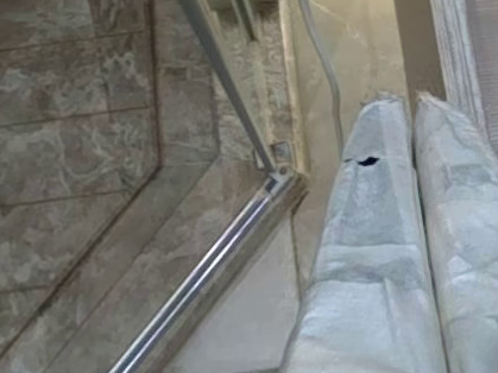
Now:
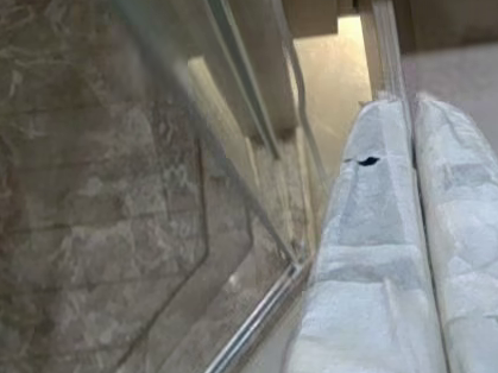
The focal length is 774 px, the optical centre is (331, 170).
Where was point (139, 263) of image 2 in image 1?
[70, 177]
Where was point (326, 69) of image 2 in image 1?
out of view
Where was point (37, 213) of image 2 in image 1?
out of view
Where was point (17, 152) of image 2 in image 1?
out of view
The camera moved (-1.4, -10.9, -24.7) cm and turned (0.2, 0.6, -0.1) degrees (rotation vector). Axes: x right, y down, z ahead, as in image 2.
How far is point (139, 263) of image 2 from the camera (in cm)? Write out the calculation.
In image 1: (70, 177)
Lens distortion: small
With the camera's turn undone = (70, 177) rotated by (-0.2, -0.6, 0.1) degrees = (61, 179)
Disparity in y = 179 - 263 = -84 px
Pixels from centre = 179 - 170 = 9 px
Depth = (focal length · move down - pixels from centre · move ahead) / disparity = (774 · (-10.9) - 9 · (-24.7)) / (-84) = (-8436.6 - (-222.3)) / (-84) = -8214.3 / (-84) = 97.8 cm
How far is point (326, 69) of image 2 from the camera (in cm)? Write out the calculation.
In image 1: out of view, so can't triangulate
Estimated depth ≈ 107.6 cm
